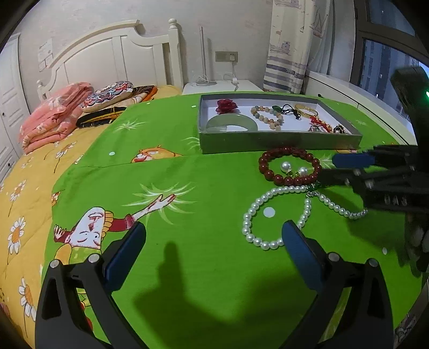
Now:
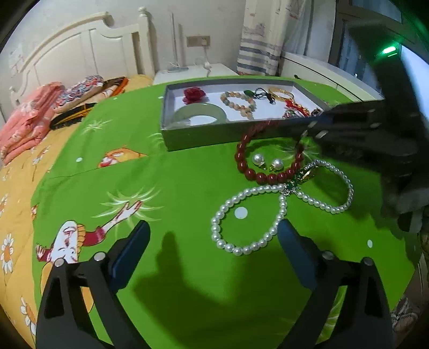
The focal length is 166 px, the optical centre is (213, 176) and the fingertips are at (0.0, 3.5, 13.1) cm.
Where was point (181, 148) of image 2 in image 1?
[215, 152]
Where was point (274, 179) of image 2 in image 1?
[300, 182]
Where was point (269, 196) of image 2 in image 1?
[293, 196]
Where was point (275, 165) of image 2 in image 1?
[300, 172]
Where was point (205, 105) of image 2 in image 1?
[237, 116]
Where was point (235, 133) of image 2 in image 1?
[266, 142]
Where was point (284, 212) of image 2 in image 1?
[308, 213]
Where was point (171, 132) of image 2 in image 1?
[208, 135]
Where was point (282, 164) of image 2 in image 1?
[306, 171]
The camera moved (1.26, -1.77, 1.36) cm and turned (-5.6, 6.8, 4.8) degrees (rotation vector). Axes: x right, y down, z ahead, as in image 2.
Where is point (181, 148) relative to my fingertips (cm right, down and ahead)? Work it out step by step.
In image 1: (215, 152)
Lens distortion: small
With the camera's turn undone = (215, 152) rotated by (5.6, -6.8, -4.8) degrees = (192, 136)
Disparity in y = 136 - 148 = -12 px
Pixels from centre = 136 - 176 = -40 px
Depth = (focal length × move down - pixels from centre × move ahead) / disparity = (166 × (-1.77) - (-40) × 1.36) / (-12) = (-293.82 - (-54.4)) / (-12) = -239.42 / (-12) = 20.0 cm
Right of the camera ≈ -4.0 cm
Down from the camera ≈ -3.5 cm
Offset = (right, down, depth) - fingertips = (-4.0, -3.5, 20.0) - (0.0, 3.5, 13.1) = (-4.0, -7.0, 6.9) cm
Would closing now pinch that exact spot? no
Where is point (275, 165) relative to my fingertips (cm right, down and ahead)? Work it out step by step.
In image 1: (300, 172)
Lens distortion: significant, but it mostly cancels in the depth
With the camera's turn undone = (300, 172) rotated by (5.6, -6.8, -4.8) degrees = (276, 150)
Disparity in y = 150 - 165 = -15 px
Pixels from centre = 150 - 176 = -26 px
Depth = (focal length × move down - pixels from centre × move ahead) / disparity = (166 × (-1.77) - (-26) × 1.36) / (-15) = (-293.82 - (-35.36)) / (-15) = -258.46 / (-15) = 17.2 cm
Right of the camera ≈ 6.7 cm
Down from the camera ≈ -1.3 cm
Offset = (right, down, depth) - fingertips = (6.7, -1.3, 17.2) - (0.0, 3.5, 13.1) = (6.7, -4.8, 4.1) cm
Would closing now pinch that exact spot? no
